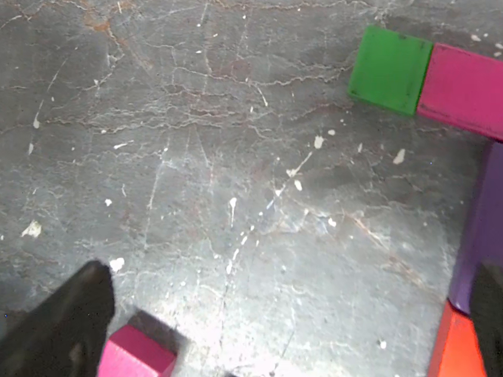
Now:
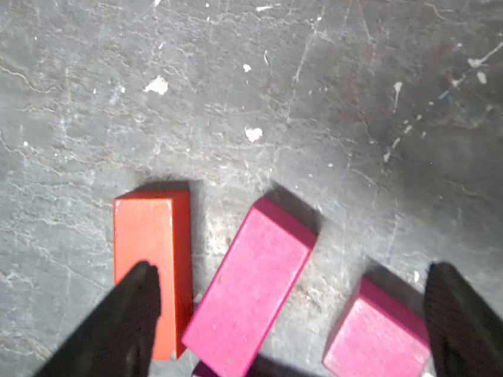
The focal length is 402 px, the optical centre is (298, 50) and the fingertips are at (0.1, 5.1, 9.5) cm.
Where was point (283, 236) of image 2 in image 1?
[135, 364]
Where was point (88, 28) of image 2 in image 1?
out of view
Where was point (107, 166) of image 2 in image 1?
out of view
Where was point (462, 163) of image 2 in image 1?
[290, 265]
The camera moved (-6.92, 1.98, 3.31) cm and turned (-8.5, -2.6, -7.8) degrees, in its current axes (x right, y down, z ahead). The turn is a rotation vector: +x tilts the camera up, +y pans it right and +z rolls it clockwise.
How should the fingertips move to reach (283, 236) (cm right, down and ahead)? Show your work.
In image 1: (135, 364)
Lens distortion: small
Without the rotation = (135, 364) rotated by (8.5, 2.6, 7.8) degrees = (137, 253)
Parallax in x = 137 - 283 = -146 px
Pixels from centre = 137 - 298 = -161 px
Depth = (focal length * move right - pixels from centre * move ahead) / parallax = (402 * (-6.92) - (-161) * 3.31) / (-146) = (-2781.84 - (-532.91)) / (-146) = -2248.93 / (-146) = 15.4 cm
Right of the camera ~ -0.5 cm
Down from the camera ~ 6.6 cm
Offset = (right, down, depth) - fingertips = (-0.5, 6.6, 15.4) - (0.1, 5.1, 9.5) = (-0.6, 1.5, 5.9) cm
If I closed now, would that point be between the fingertips? no
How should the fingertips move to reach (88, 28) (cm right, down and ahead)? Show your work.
In image 1: out of view, so can't triangulate
Estimated depth ~ 19.7 cm
Right of the camera = (x - centre x) * depth / focal length = (88 - 298) * 19.7 / 402 = -10.3 cm
Down from the camera = (y - centre y) * depth / focal length = (28 - 50) * 19.7 / 402 = -1.1 cm
Offset = (right, down, depth) - fingertips = (-10.3, -1.1, 19.7) - (0.1, 5.1, 9.5) = (-10.4, -6.2, 10.2) cm
If I closed now, would that point be between the fingertips? no
